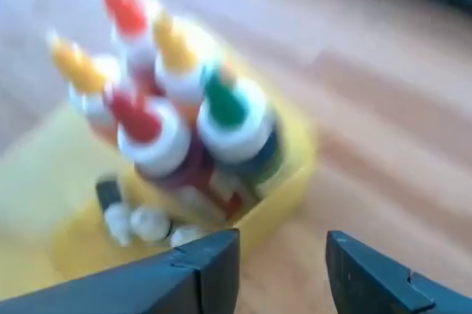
In the image seen by the wrist camera, must the arm shift upward or downward to aim at the yellow tray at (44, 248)?
Answer: In the camera picture, the vertical way to aim at the yellow tray is down.
image from the wrist: is it up or down to get on the bottle at (236, 119)
Answer: In the wrist camera image, pointing straight at the bottle at (236, 119) requires the gripper to move up.
How far ahead of your fingertips is the yellow tray, counting only the way the gripper faces? (Unit: cm)
Answer: Along where the gripper points, the separation between its tips and the yellow tray is 11.1 centimeters.
